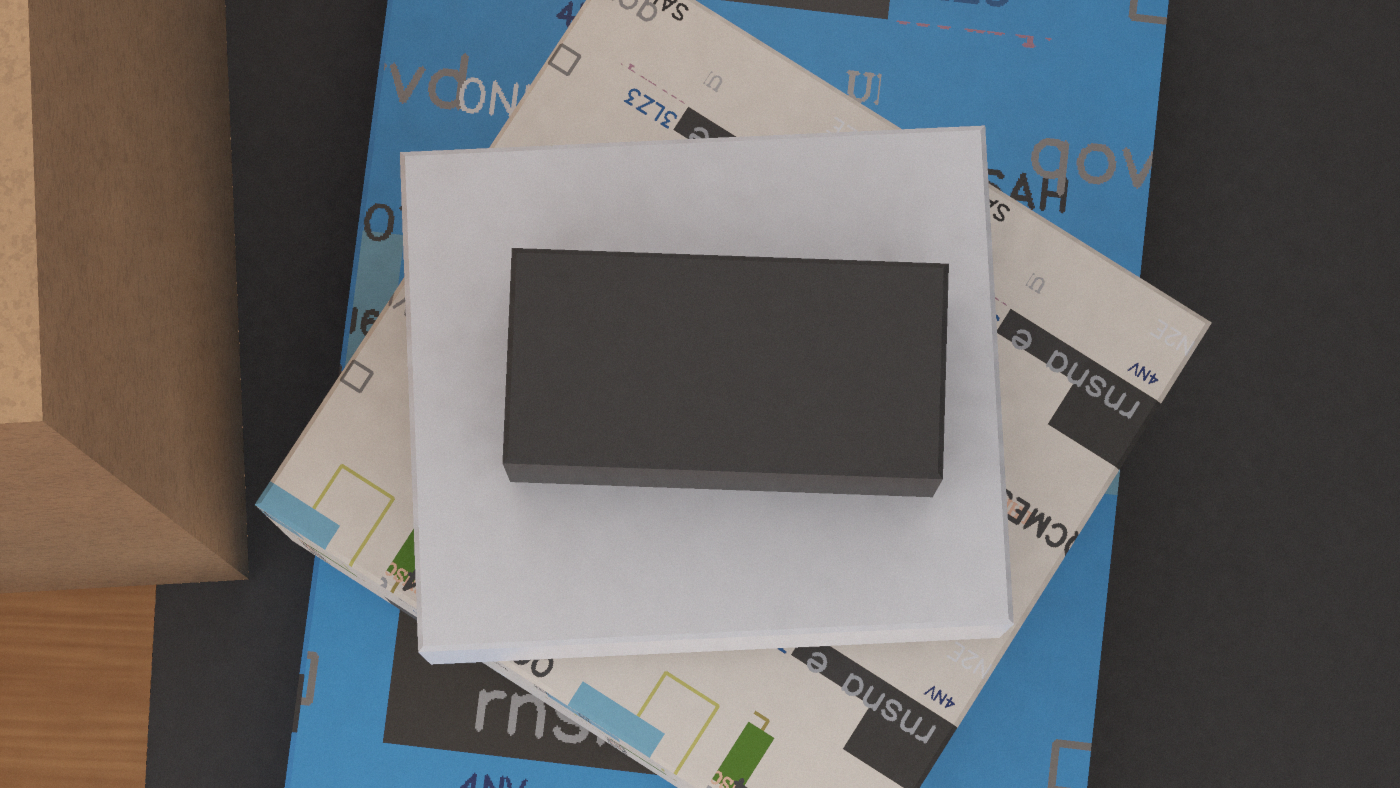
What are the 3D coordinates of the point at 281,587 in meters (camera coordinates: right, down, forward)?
(-0.074, 0.034, 0.687)

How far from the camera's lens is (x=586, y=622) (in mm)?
574

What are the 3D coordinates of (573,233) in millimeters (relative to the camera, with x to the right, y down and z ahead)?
(-19, -24, 582)

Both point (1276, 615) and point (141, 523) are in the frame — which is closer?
point (141, 523)

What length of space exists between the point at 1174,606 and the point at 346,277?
157 millimetres

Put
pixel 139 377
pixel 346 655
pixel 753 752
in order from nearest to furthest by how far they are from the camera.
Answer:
1. pixel 139 377
2. pixel 753 752
3. pixel 346 655

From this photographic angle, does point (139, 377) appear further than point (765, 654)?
No

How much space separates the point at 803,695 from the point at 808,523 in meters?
0.038

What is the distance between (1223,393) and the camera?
2.270 ft

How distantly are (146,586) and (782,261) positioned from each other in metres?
0.178

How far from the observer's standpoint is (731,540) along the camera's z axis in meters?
0.576

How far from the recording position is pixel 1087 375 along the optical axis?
609 millimetres

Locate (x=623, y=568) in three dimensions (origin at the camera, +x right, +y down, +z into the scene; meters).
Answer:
(-0.011, 0.026, 0.575)

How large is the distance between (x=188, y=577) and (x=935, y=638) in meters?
0.148

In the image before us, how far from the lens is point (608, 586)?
1.887 feet

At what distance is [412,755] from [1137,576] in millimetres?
132

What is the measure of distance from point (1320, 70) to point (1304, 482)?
74 mm

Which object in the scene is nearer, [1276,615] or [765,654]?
[765,654]

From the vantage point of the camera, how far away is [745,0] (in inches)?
26.68

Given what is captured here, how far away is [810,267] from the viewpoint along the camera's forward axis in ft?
1.823

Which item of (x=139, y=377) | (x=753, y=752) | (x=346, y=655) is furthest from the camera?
(x=346, y=655)

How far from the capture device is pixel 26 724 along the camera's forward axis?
68.3 cm

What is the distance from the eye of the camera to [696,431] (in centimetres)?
55.2
